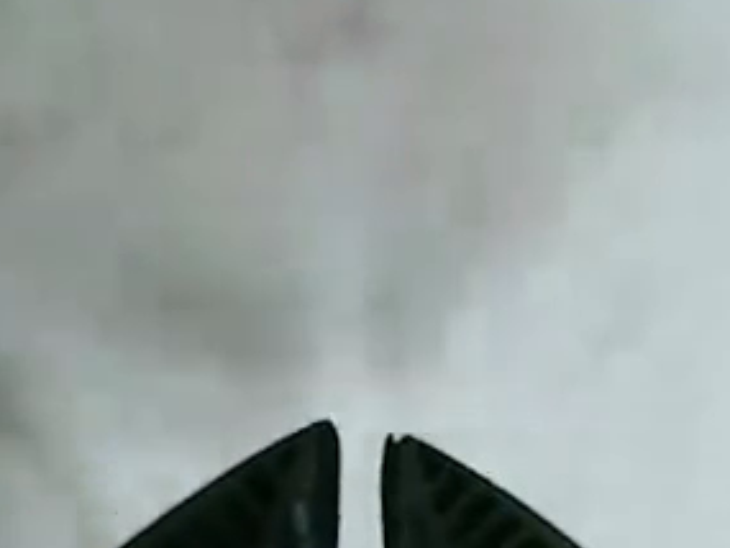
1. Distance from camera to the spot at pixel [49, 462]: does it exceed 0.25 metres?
No
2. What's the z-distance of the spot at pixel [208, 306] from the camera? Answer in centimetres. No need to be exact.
Around 15 centimetres.
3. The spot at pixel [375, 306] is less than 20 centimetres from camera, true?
Yes
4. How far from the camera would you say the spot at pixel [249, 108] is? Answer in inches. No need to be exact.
5 inches or so.
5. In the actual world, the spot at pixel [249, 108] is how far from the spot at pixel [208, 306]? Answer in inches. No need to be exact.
1 inch or so.
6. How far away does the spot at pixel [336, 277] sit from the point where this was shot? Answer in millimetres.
The depth is 145 millimetres.
